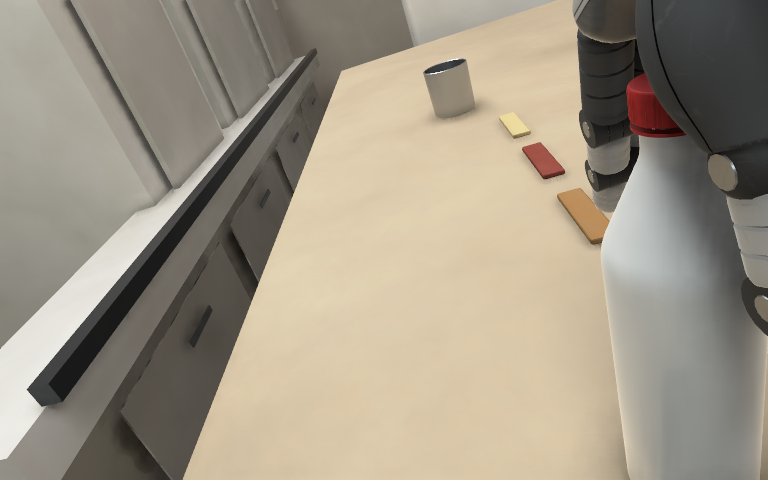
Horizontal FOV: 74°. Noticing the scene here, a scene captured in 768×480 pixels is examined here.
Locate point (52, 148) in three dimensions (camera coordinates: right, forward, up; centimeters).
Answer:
(-100.8, 155.3, 27.8)

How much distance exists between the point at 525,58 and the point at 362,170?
0.620 m

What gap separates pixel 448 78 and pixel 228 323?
101.9cm

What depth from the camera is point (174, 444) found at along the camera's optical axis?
3.867 feet

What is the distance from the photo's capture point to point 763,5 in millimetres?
137

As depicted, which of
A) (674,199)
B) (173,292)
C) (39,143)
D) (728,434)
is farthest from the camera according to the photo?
(39,143)

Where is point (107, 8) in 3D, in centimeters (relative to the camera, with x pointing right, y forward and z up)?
(-87.0, 160.7, 72.8)

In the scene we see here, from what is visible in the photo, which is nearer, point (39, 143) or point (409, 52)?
point (39, 143)

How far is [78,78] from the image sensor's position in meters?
1.454

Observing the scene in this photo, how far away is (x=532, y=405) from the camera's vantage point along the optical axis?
0.379 m

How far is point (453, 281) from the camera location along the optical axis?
21.52 inches

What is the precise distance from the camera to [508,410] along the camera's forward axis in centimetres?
38.2

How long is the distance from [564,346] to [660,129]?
0.867ft

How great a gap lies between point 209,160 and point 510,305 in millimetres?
1717

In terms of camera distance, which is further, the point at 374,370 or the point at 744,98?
the point at 374,370

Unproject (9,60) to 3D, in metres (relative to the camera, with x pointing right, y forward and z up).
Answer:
(-1.049, 1.431, 0.503)

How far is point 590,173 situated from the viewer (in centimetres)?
30.2

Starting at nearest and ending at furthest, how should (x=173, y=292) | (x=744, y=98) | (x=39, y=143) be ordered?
(x=744, y=98) < (x=173, y=292) < (x=39, y=143)

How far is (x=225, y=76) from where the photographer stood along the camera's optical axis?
8.036 feet

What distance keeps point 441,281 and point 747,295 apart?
0.383m

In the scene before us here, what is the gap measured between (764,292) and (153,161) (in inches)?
70.88

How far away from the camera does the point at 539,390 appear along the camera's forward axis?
0.389 m

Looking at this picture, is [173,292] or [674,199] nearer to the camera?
[674,199]
